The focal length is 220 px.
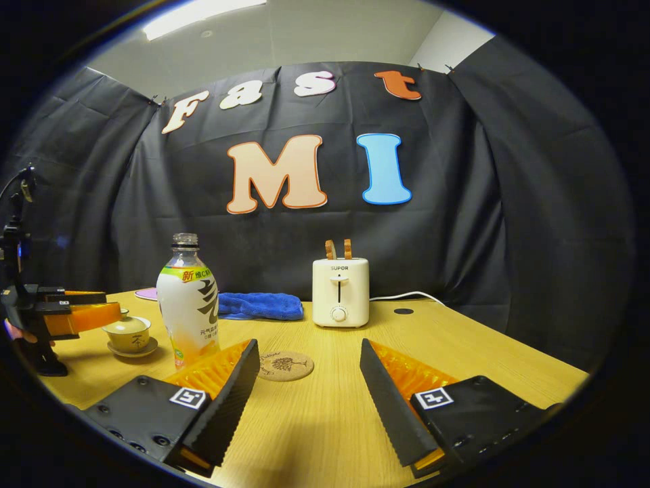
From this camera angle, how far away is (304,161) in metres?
0.673

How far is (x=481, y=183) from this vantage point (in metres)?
0.559

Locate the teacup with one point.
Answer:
(128,332)

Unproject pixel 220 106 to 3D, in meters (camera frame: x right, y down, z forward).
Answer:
(-0.473, -0.736, 0.730)

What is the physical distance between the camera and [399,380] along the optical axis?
0.085 meters

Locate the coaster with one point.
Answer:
(285, 365)

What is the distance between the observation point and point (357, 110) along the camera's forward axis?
65.3cm

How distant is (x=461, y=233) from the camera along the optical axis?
1.978ft

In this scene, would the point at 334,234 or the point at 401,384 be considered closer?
the point at 401,384

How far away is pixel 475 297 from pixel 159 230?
4.114 ft

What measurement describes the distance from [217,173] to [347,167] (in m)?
0.469

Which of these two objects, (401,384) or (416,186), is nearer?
(401,384)

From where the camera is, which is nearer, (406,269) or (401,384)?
(401,384)

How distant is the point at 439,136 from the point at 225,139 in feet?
2.637

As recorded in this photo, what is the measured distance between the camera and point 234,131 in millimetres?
702

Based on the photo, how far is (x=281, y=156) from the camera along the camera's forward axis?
683 mm

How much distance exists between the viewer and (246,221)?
0.697m

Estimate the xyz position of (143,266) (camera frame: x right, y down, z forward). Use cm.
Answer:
(-83.2, 11.3, 74.2)

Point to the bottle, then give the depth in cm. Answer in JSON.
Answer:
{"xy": [188, 305], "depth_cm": 17.2}

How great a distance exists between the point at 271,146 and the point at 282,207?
0.263 m
